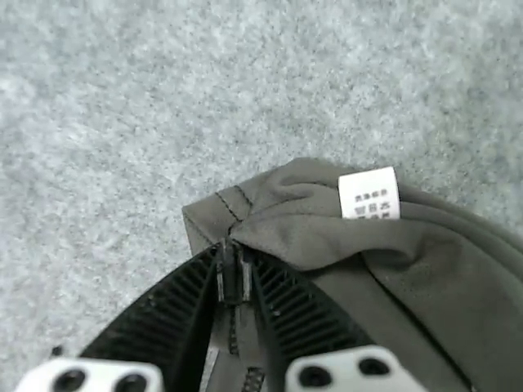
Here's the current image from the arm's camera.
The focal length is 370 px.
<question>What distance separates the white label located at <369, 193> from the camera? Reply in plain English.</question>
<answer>Seen from the camera, the white label located at <369, 193> lies at a depth of 117 millimeters.</answer>
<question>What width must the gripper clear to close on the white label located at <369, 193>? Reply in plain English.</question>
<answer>Edge to edge, the white label located at <369, 193> spans 18 millimeters.</answer>
